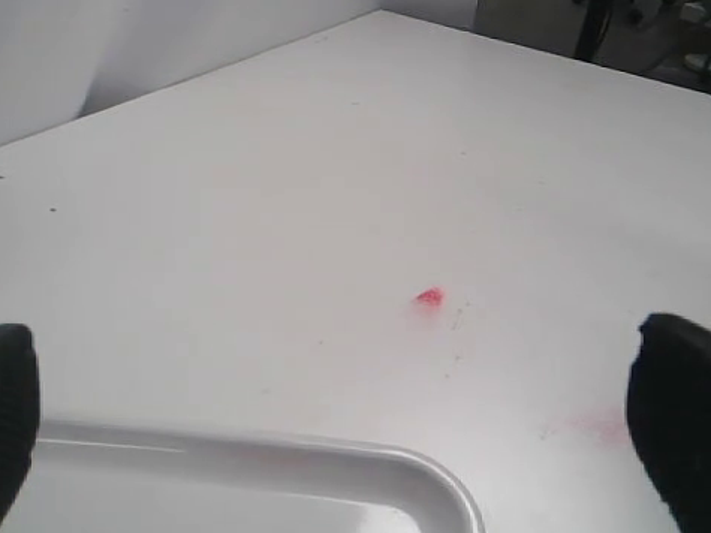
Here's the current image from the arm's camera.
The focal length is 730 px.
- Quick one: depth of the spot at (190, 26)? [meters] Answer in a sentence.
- Looking through the camera, the spot at (190, 26) is about 0.573 meters away.
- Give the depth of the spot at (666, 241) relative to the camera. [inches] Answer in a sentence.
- Along the camera's viewing axis, the spot at (666, 241) is 19.1 inches out.
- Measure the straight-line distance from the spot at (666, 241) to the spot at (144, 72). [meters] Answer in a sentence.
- A string stretched from the spot at (666, 241) to the spot at (144, 72) would measure 0.391 meters.
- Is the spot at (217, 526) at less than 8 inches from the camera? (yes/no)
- no
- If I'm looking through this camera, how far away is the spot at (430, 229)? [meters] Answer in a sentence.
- The spot at (430, 229) appears at a camera distance of 0.455 meters.
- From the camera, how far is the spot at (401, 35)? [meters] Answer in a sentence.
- The range from the camera to the spot at (401, 35) is 0.794 meters.
